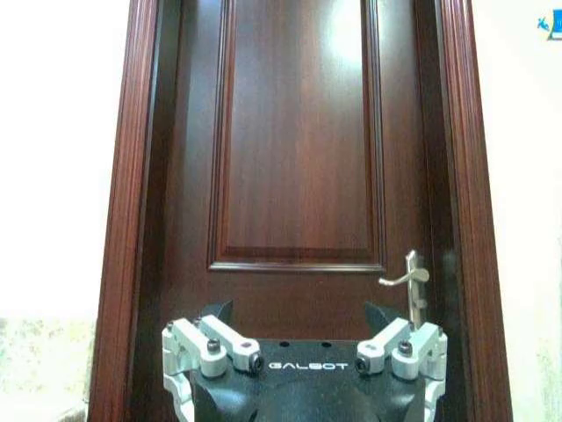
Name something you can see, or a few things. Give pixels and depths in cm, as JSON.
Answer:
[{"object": "dark wooden door", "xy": [299, 150], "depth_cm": 75.3}]

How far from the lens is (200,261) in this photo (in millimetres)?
707

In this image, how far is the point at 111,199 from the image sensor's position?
63.2 centimetres

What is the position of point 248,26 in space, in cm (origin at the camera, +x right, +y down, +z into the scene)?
(-10.6, -40.5, 81.4)

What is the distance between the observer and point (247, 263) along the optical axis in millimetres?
706

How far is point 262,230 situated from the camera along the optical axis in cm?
71.9

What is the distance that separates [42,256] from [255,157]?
50.2 centimetres

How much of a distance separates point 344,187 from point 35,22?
2.751ft

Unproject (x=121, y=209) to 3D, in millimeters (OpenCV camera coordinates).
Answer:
(-362, -10, 628)

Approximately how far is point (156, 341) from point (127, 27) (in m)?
0.568

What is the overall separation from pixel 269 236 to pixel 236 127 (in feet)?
0.783

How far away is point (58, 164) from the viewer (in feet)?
2.147

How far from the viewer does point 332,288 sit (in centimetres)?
69.1

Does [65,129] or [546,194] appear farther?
[65,129]

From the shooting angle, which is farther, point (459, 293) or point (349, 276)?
point (349, 276)

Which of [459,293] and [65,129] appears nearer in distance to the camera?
[459,293]

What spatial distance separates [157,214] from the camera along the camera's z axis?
0.687 m

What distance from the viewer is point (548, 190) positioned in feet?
2.008
